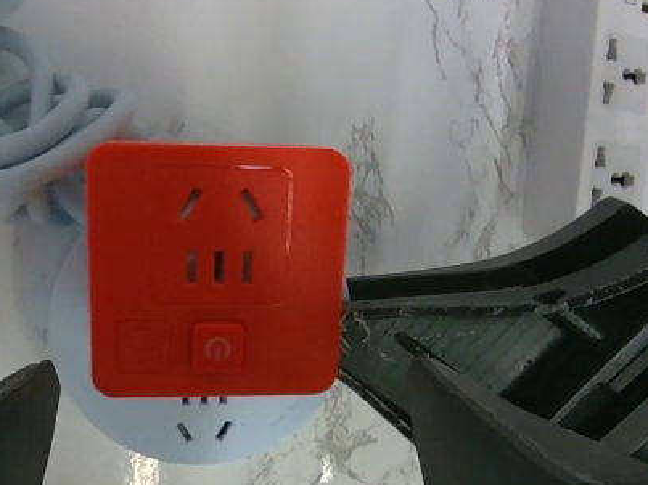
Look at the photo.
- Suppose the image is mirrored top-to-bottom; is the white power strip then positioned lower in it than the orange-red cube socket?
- yes
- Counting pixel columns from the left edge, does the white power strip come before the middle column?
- no
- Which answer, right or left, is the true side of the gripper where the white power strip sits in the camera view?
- right
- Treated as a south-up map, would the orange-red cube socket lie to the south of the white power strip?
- no
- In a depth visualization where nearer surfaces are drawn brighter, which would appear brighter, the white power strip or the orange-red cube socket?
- the orange-red cube socket
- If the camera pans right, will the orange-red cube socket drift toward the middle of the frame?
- no
